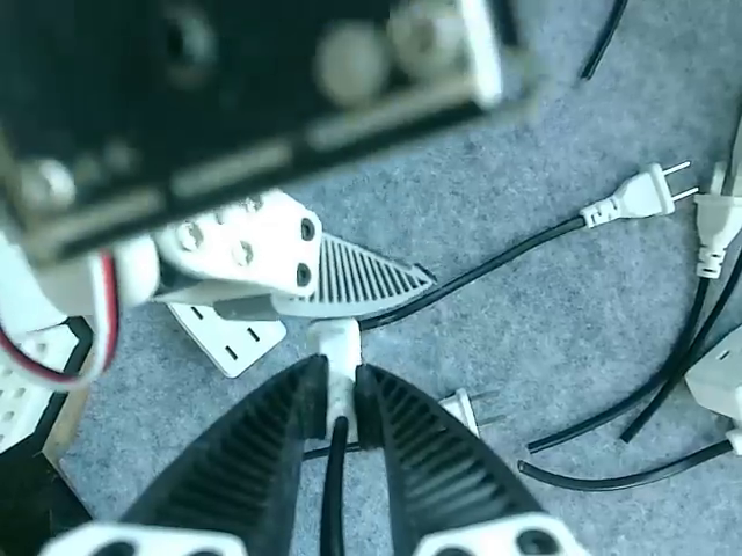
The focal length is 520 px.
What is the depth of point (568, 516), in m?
0.252
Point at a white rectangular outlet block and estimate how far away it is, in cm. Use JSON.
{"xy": [233, 344], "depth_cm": 21.7}
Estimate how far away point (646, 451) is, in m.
0.253
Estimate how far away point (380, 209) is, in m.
0.237
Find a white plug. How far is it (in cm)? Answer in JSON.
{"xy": [720, 211], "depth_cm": 23.4}
